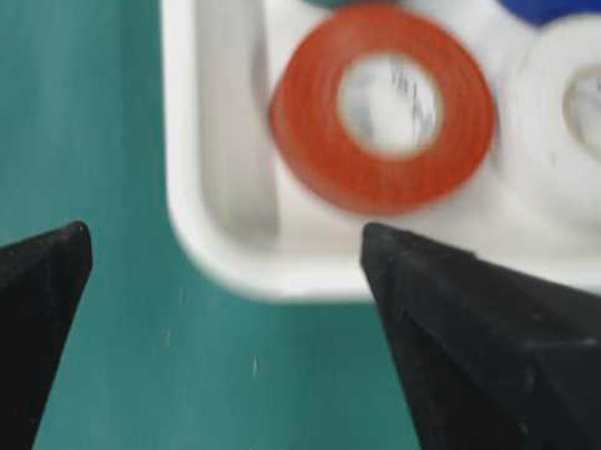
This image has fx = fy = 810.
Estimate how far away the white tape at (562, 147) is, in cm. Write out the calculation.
Actual size ≈ 7.1 cm
Opposite edges: (561, 20), (561, 216)
Apparent size = 216 − 20 = 196 px
Depth = focal length × actual size ÷ apparent size = 810 × 7.1 ÷ 196 = 29.3 cm
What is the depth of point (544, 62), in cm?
29.2
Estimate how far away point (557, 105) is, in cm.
29.0
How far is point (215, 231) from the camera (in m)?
0.229
